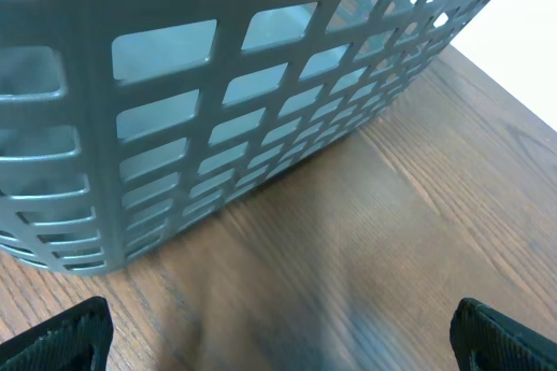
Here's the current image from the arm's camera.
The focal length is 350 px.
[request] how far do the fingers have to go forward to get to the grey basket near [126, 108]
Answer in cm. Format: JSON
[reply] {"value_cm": 1.4}
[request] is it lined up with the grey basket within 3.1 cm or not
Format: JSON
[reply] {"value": false}
